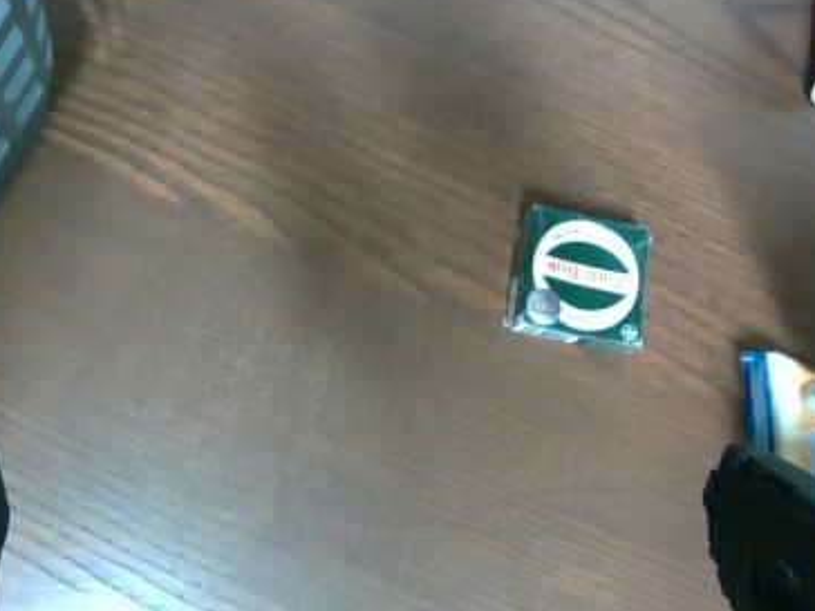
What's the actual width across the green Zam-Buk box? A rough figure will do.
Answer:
67 millimetres
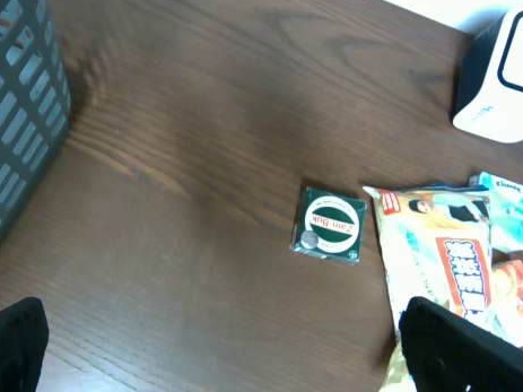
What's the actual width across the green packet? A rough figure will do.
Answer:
64 millimetres
